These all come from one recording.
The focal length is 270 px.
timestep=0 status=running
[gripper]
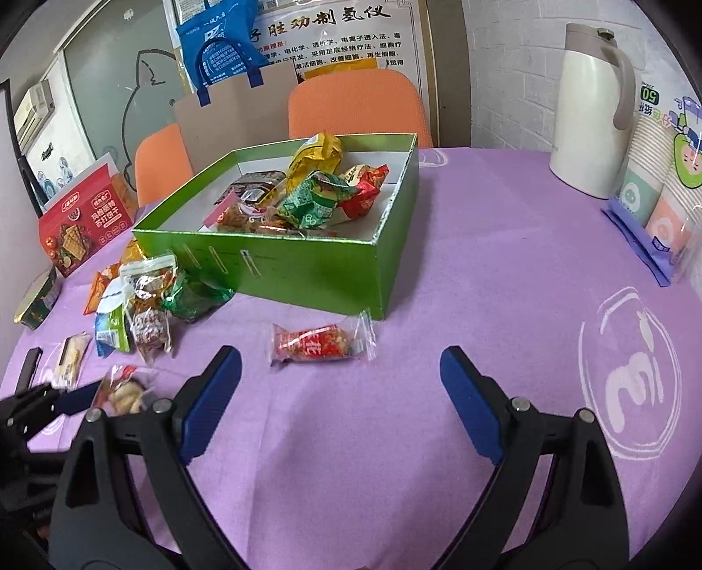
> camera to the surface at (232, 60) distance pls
Approx. 24.8 inches
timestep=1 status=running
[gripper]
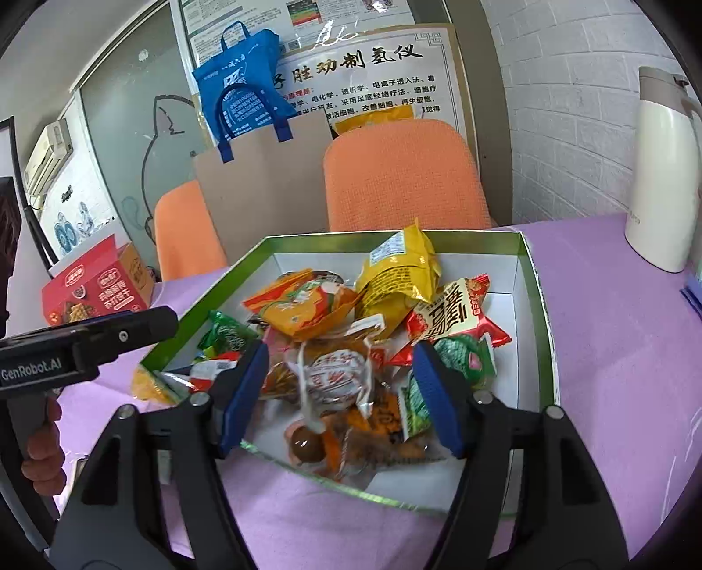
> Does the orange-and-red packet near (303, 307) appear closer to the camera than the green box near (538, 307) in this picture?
No
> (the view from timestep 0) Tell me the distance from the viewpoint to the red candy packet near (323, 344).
Approx. 6.3 inches
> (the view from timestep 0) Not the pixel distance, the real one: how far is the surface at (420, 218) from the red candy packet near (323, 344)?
Approx. 6.7 inches
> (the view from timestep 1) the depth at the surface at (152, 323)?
Approx. 4.6 inches
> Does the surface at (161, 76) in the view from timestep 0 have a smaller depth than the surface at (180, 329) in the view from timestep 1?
No
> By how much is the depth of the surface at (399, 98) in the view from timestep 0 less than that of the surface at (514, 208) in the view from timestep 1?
11.3 inches
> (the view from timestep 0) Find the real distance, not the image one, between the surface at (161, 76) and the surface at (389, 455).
Approx. 56.3 inches
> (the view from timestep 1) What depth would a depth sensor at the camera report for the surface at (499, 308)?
Approx. 8.6 inches
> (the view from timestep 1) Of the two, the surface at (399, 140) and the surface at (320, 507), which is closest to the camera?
The surface at (320, 507)
